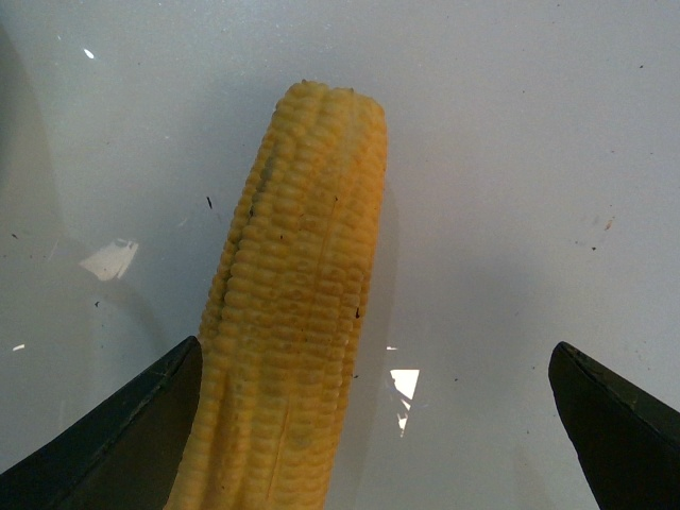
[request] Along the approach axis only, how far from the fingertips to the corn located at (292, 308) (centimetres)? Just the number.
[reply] 1.9
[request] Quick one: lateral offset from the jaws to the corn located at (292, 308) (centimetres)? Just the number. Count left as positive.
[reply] 2.1
